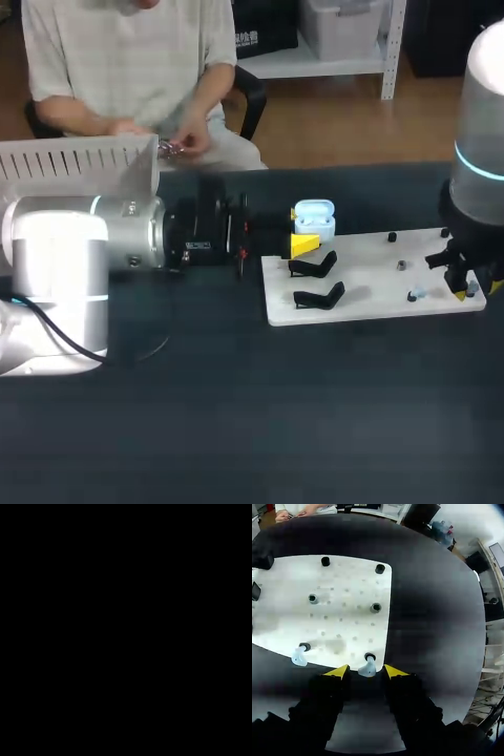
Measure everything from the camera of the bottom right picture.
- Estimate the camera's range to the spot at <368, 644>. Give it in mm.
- 138 millimetres
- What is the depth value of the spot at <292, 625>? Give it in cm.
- 11.4 centimetres
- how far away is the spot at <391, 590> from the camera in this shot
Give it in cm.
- 15.8 centimetres
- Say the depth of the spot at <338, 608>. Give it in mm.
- 132 millimetres
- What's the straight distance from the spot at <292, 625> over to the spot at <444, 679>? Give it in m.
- 0.273 metres
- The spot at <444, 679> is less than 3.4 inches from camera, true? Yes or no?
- no
